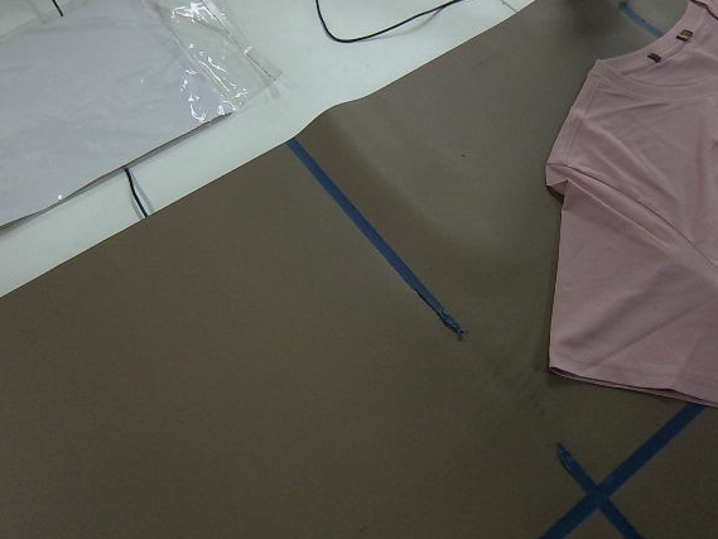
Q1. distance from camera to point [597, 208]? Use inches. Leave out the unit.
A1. 20.3

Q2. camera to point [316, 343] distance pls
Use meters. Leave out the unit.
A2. 0.466

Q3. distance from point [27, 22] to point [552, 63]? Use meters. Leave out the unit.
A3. 0.702

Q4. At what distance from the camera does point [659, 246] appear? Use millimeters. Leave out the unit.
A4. 494

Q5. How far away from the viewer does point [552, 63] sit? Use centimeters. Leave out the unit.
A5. 60.4

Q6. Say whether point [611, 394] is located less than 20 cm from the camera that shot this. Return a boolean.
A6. False

